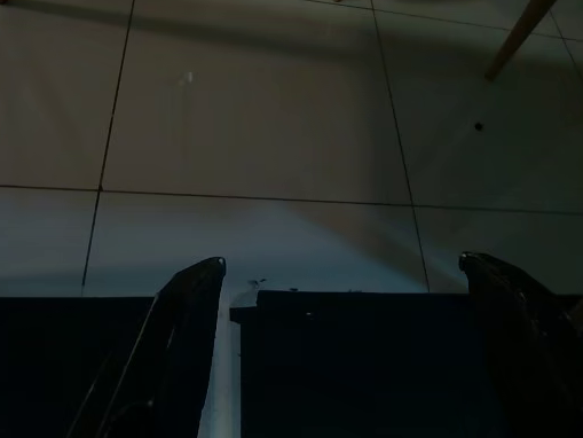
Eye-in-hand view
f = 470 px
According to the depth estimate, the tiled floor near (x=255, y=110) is eighty-two centimetres from the camera.
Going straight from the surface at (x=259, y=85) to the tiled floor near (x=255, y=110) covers six centimetres.
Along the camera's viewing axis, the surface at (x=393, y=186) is eighty-one centimetres out.
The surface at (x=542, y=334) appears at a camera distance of eight centimetres.
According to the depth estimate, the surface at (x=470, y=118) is ninety-one centimetres from the camera.
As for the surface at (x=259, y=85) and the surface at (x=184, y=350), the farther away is the surface at (x=259, y=85).
